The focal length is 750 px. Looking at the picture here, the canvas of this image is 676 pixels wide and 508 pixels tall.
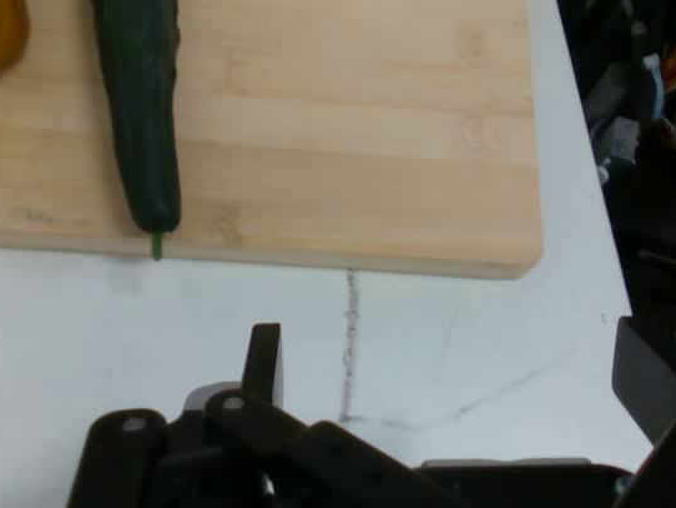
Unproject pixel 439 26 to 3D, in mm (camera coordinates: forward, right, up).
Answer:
(355, 47, 106)

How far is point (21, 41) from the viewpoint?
304mm

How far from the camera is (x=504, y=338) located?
1.042 feet

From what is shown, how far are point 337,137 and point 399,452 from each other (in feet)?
0.441

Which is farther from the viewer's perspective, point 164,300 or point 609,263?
point 609,263

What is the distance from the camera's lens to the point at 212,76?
329 millimetres

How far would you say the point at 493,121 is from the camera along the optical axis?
1.118 ft

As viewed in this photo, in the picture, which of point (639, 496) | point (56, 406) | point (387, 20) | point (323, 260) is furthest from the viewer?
point (387, 20)

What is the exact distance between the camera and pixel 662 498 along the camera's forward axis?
100mm

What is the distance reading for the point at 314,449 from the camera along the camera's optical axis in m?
0.114

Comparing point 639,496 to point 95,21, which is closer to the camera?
point 639,496

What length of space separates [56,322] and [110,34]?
0.113 meters

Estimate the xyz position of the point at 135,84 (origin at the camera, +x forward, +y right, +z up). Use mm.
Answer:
(286, -77, 64)

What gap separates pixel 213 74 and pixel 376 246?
0.104 m

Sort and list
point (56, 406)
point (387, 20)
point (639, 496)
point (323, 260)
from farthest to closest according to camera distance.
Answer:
point (387, 20), point (323, 260), point (56, 406), point (639, 496)

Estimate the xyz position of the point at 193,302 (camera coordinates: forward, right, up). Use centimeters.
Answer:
(30.3, -5.8, -2.0)

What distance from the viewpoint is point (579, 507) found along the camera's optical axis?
0.362 feet

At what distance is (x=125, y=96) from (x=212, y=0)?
3.27 inches

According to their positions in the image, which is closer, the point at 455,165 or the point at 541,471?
the point at 541,471

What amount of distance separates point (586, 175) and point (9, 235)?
25.1cm

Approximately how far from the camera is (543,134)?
1.163ft

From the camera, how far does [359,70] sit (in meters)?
0.341

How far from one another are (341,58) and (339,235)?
86 mm
